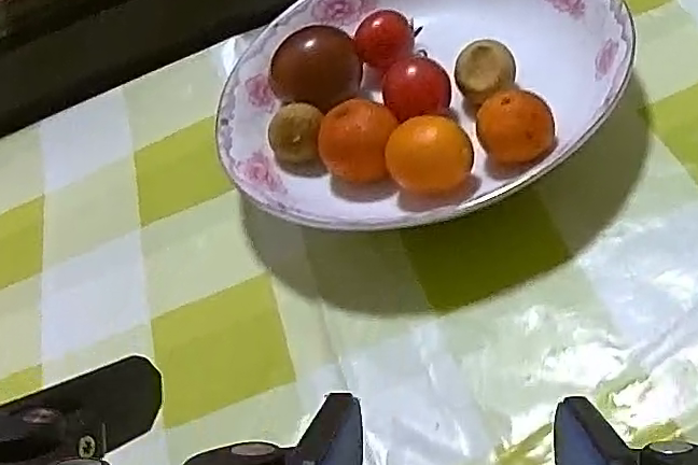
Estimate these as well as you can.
<question>Which word wrongly describes where the darker red tomato at (417, 86) is relative to the brown round fruit at (292, 135), left or right?</question>
<answer>Left</answer>
<question>If the arm must stay on the far side of the darker red tomato at (417, 86) from the brown round fruit at (292, 135), which side of the darker red tomato at (417, 86) should it be on, right or left?</question>
<answer>Right</answer>
